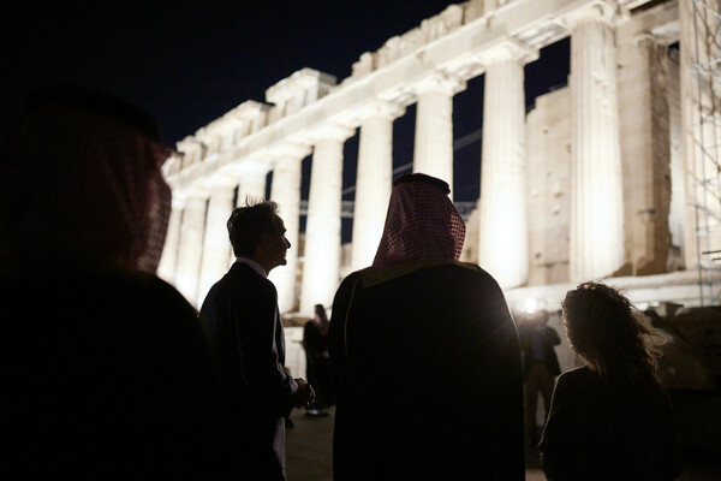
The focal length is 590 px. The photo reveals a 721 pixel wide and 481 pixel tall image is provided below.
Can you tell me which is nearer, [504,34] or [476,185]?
[504,34]

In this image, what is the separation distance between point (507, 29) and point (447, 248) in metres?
18.5

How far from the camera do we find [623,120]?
20.3 metres

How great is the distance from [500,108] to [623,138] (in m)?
4.37

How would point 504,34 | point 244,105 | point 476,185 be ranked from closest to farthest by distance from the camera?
point 504,34 < point 244,105 < point 476,185

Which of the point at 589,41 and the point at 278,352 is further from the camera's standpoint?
the point at 589,41

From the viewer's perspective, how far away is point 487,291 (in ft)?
8.95

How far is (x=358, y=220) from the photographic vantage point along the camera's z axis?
2384cm

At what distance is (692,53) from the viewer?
14625mm

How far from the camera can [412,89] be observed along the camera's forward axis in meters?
23.4

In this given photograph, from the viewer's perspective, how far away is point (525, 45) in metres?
20.2

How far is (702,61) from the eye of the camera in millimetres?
14359

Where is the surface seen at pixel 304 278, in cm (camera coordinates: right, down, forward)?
(-246, 167, 2595)

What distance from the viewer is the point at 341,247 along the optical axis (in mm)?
43219

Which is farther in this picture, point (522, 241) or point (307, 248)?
point (307, 248)

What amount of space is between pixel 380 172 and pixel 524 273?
8.33 metres

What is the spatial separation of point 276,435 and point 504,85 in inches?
732

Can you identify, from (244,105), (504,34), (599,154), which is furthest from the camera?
(244,105)

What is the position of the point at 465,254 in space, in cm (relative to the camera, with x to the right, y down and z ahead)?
(479, 63, 2681)

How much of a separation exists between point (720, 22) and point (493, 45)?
7.36 metres

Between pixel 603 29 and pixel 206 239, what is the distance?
22969 mm

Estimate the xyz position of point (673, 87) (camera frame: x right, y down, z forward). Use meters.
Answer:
(11.21, -5.49, 21.09)

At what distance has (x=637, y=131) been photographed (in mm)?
19812
